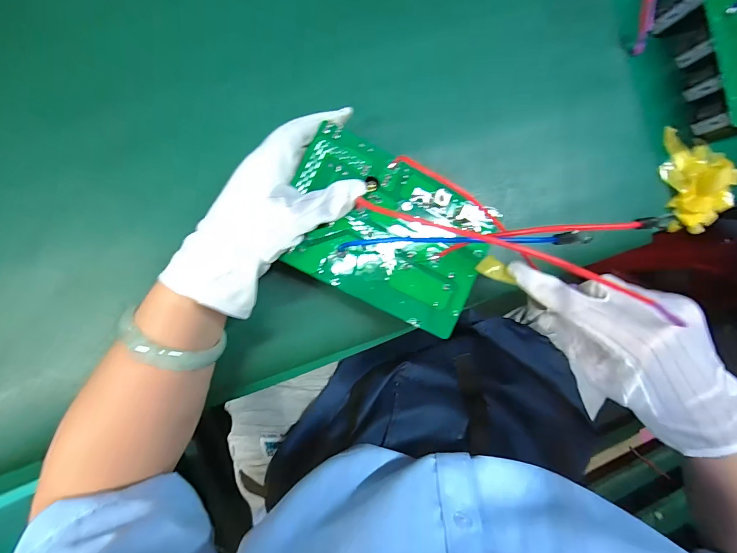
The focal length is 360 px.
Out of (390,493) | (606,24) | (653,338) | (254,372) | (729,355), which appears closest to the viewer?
(653,338)

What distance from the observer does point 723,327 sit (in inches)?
50.75

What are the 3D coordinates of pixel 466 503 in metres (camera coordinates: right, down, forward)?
(0.075, 0.173, 0.276)

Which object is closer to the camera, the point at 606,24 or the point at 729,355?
the point at 606,24

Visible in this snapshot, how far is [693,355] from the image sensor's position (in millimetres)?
237

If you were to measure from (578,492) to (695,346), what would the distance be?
14.2cm

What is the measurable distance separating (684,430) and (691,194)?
0.241 metres

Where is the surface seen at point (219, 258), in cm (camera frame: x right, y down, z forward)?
(-9.6, -1.2, 23.3)

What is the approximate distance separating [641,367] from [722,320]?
1495 mm

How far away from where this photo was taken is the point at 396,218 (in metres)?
0.282

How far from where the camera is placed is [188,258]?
23.2 cm

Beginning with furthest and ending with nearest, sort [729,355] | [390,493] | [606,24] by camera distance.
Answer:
[729,355] → [606,24] → [390,493]

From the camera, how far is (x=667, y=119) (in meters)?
0.379

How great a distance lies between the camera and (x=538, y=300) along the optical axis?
0.895ft

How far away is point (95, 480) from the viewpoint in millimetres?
249

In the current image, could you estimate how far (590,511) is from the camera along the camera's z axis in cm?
27.2

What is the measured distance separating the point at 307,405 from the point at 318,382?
28 mm

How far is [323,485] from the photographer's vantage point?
268mm

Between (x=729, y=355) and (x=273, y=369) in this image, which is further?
(x=729, y=355)

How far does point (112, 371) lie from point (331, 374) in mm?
238

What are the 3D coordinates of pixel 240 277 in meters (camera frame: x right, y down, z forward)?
(-0.083, 0.001, 0.234)

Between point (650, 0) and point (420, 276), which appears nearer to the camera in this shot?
point (420, 276)

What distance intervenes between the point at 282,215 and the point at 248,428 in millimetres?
302
